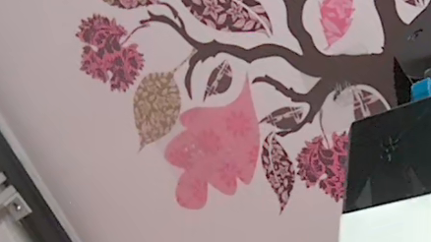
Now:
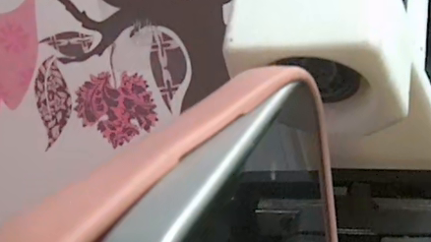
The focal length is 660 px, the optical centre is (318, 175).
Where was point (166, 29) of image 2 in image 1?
[364, 85]
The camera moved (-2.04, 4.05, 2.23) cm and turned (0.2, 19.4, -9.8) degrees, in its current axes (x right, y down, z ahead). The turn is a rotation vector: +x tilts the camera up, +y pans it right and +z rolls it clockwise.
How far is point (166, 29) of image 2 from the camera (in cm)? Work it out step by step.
In image 1: (364, 85)
Lens distortion: small, but non-square pixels can throw off triangulation
Estimated depth ≈ 68.0 cm
